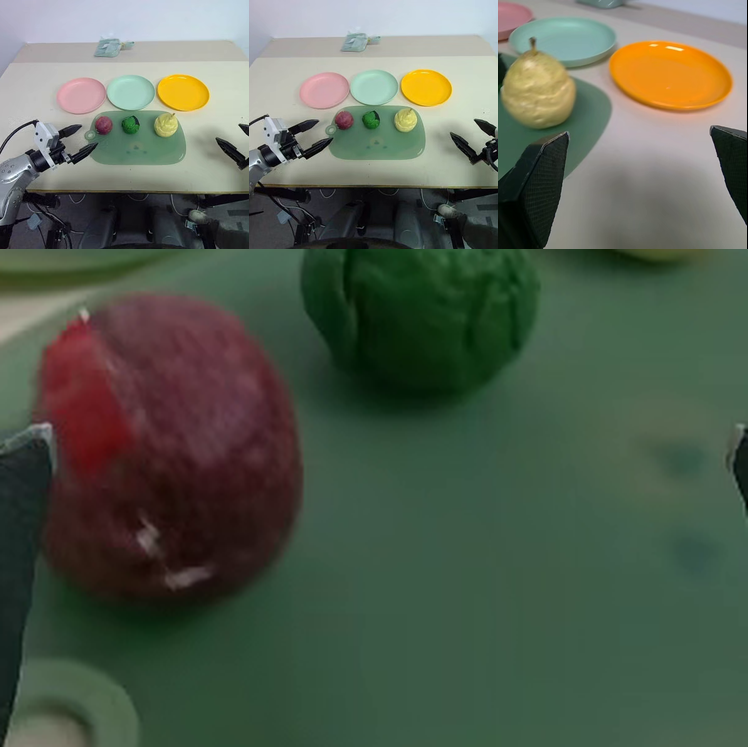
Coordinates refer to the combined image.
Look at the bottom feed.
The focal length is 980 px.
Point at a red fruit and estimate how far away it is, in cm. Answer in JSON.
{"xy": [169, 447], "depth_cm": 17.1}
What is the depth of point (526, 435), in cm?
24.6
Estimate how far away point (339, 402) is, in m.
0.250
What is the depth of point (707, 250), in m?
0.323
